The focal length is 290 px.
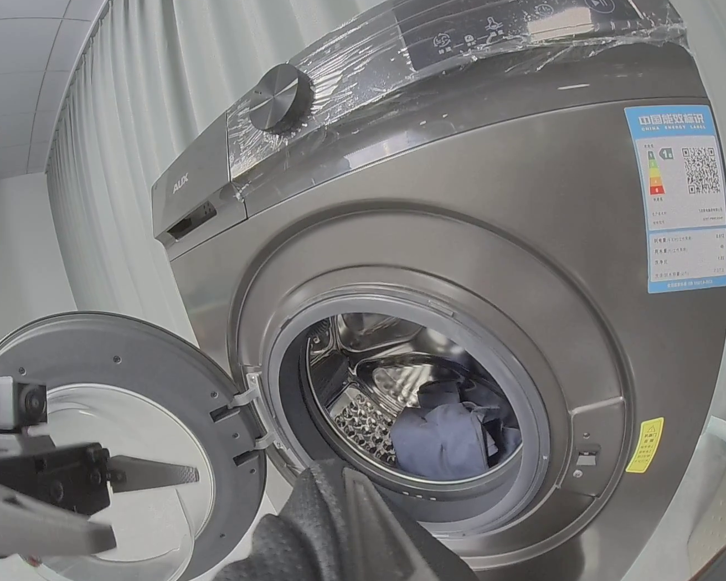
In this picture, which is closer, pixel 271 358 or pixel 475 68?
pixel 475 68

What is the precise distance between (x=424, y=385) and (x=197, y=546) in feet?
1.744

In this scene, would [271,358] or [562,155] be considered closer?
[562,155]

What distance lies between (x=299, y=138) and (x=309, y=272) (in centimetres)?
12.0

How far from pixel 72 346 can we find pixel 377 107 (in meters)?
0.395

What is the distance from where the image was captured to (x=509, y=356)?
201 mm

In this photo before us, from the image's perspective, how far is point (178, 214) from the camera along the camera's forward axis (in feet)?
1.038

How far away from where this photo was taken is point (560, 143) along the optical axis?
14.6 centimetres

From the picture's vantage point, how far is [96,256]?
175.5 cm

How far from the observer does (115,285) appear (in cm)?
165.8

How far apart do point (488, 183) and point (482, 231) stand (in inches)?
1.23

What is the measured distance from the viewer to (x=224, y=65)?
0.809 m

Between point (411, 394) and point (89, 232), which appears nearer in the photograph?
point (411, 394)

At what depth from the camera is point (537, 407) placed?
0.196 meters

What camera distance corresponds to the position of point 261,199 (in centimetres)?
25.8

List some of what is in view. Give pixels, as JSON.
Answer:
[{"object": "garment", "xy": [284, 571]}]

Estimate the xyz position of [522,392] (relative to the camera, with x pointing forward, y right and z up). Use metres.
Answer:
(0.199, 0.124, -0.075)

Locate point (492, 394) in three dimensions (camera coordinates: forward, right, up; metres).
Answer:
(0.505, 0.250, -0.192)
